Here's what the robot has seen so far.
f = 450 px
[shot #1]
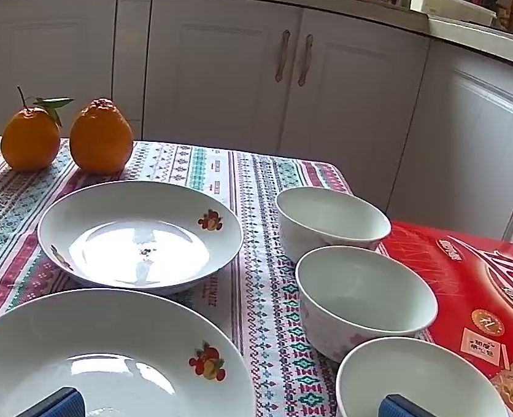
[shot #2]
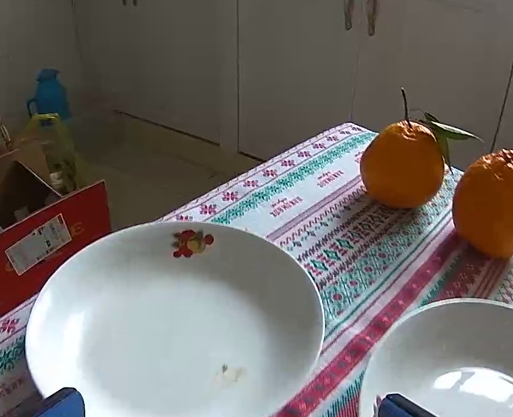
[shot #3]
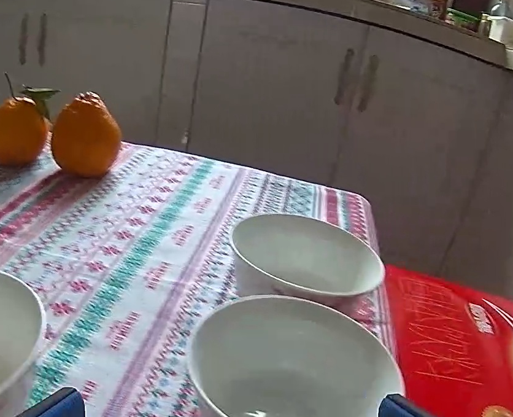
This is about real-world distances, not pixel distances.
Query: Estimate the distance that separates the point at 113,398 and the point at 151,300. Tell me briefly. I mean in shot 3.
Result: I'd say 0.1 m.
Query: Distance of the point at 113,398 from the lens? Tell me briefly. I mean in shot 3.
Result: That's 0.2 m.
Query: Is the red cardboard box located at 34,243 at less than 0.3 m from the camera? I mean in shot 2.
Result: No.
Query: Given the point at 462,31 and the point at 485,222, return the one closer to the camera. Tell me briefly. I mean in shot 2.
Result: the point at 485,222
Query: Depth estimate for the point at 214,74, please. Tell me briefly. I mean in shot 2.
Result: Its depth is about 1.4 m.
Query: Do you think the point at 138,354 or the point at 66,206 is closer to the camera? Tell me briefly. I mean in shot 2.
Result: The point at 138,354, it seems.
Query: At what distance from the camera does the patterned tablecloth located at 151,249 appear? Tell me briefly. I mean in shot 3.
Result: Maybe 0.4 m.
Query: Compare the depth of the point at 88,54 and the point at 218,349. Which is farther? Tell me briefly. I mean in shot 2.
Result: The farther one is the point at 88,54.
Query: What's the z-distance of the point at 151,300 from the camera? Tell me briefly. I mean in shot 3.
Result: I'd say 0.3 m.
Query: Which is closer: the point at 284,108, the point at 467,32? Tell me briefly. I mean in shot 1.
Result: The point at 467,32 is closest.
